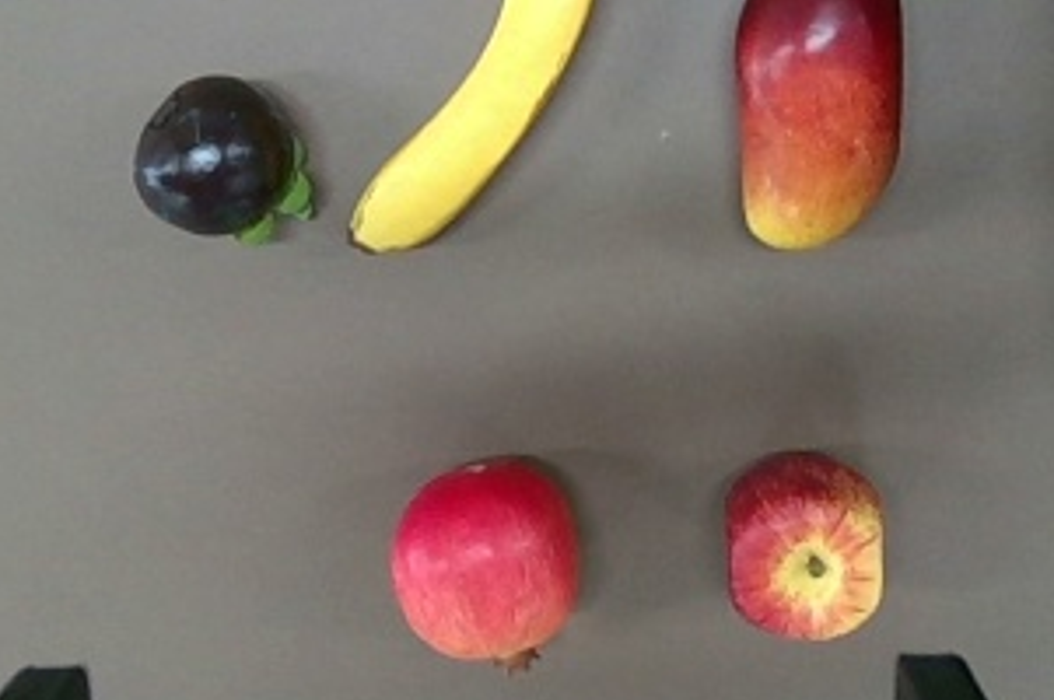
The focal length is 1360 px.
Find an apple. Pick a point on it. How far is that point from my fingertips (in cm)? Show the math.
Where the fingertips would meet: pixel (503, 692), depth ≈ 16.4 cm
Apple: pixel (807, 544), depth ≈ 52.6 cm
Ahead = object depth − fingertip depth = 52.6 − 16.4 = 36.2 cm
Right of the fingertips ≈ 9.5 cm
Down from the fingertips ≈ 7.9 cm
Total distance = √(ahead² + right² + down²) = √(36.2² + 9.5² + 7.9²) = 38.3 cm
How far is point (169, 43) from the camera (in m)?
0.56
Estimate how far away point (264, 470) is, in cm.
59.6
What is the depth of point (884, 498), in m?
0.58
